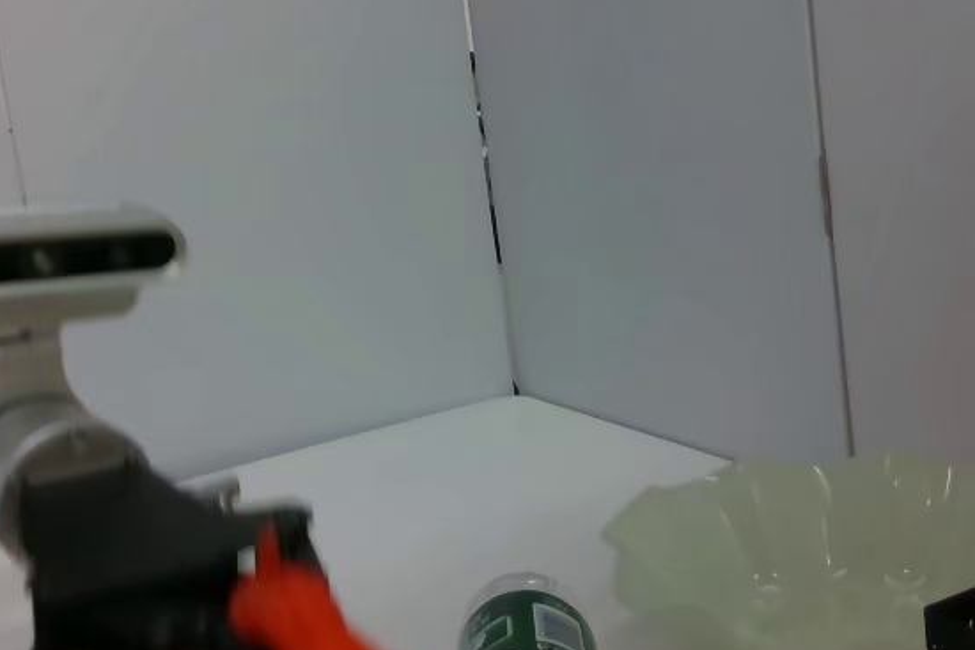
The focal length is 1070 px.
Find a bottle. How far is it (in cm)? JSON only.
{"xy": [532, 633], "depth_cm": 42.1}
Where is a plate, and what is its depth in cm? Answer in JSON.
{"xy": [807, 530], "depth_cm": 55.6}
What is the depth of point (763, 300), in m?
0.70
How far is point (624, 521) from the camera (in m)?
0.54
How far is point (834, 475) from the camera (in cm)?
57.6
